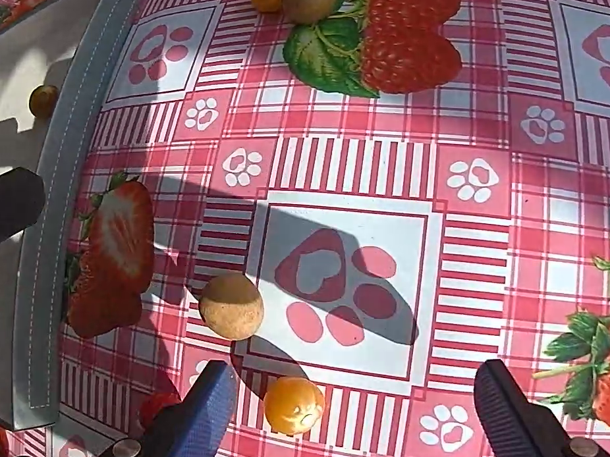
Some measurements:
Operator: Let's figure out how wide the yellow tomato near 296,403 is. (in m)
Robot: 0.022
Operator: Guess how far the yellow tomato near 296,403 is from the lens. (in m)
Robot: 0.133
